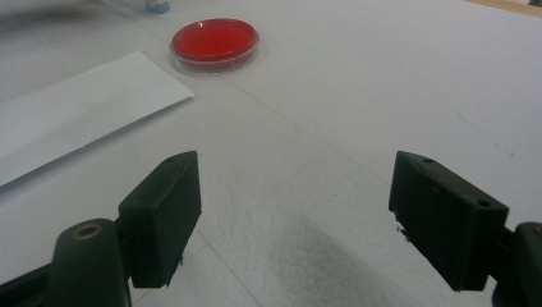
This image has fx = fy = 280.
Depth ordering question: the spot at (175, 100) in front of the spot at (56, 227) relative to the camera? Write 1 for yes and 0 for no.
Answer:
0
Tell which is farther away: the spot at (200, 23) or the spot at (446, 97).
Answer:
The spot at (200, 23).
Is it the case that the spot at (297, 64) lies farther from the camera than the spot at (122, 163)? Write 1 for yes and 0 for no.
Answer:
1
